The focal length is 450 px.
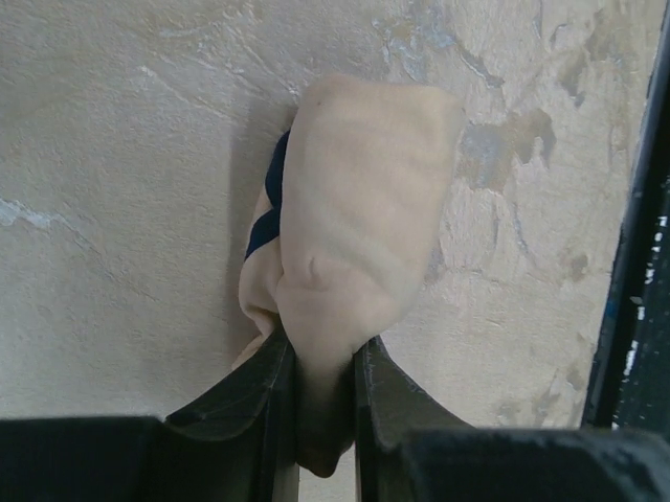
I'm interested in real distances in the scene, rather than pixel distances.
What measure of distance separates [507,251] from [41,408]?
17.0cm

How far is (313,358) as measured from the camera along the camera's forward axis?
0.374 ft

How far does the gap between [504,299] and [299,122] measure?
12.0 centimetres

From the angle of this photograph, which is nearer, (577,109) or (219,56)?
(219,56)

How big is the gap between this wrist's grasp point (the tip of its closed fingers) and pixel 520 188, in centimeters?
9.7

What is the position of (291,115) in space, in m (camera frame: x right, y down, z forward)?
(-0.013, -0.042, 0.142)

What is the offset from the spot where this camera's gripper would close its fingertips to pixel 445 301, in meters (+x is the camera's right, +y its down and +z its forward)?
(0.045, -0.005, 0.029)

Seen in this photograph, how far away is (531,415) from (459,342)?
2.48 inches

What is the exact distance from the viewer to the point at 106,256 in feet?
0.428

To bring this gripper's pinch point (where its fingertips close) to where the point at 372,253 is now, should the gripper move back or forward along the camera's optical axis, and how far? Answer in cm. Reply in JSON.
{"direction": "back", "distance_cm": 3.4}

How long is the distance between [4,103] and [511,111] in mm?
162

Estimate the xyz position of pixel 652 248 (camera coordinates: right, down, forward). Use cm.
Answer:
(15.7, -0.1, 21.5)

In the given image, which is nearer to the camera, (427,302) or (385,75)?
(385,75)

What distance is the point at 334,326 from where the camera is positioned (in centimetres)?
11.3

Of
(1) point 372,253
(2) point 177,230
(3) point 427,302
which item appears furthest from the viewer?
(3) point 427,302

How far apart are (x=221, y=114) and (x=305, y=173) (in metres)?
0.038

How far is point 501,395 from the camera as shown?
0.199 metres

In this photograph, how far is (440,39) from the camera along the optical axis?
155 millimetres

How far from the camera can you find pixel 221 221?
0.140 meters

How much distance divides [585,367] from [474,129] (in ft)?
0.442

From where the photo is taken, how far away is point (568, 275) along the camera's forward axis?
0.199 m

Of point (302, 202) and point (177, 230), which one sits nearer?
point (302, 202)

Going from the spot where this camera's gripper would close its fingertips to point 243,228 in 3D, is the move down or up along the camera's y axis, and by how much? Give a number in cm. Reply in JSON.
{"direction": "up", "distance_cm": 3.2}

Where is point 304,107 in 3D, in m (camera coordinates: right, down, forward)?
(-0.008, -0.037, 0.117)

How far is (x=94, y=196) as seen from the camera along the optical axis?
127mm

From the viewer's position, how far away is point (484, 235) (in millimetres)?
178

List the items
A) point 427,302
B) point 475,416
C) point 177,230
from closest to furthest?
point 177,230 → point 427,302 → point 475,416
